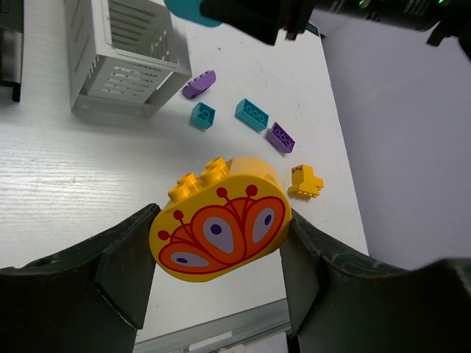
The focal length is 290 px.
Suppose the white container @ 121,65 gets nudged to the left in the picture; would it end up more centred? No
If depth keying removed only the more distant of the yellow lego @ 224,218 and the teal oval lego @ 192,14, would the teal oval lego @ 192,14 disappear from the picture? Yes
